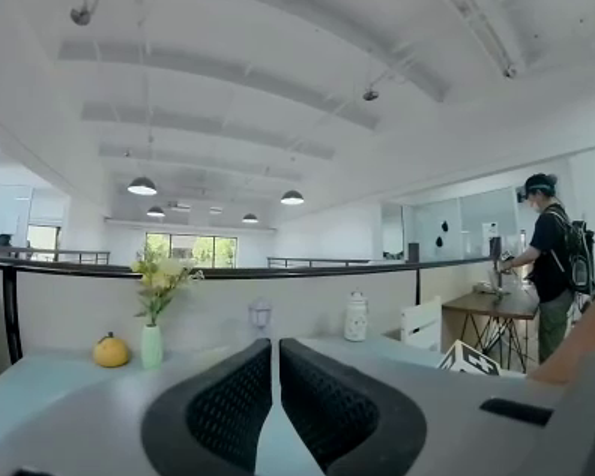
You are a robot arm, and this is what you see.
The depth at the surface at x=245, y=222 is five hundred ninety-two centimetres.
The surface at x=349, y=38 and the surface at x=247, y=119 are two hundred forty-eight centimetres apart.
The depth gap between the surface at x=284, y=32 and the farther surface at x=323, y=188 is three hundred seventy-four centimetres.
